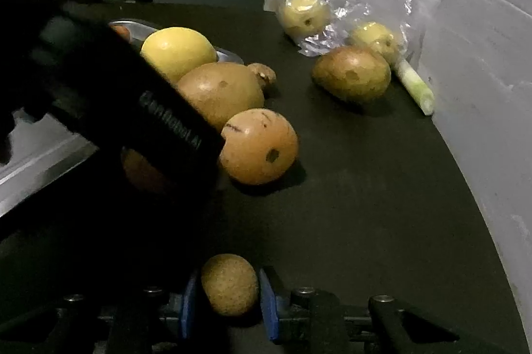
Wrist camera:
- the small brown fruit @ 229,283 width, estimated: 2.2 cm
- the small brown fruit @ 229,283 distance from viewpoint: 13.8 cm
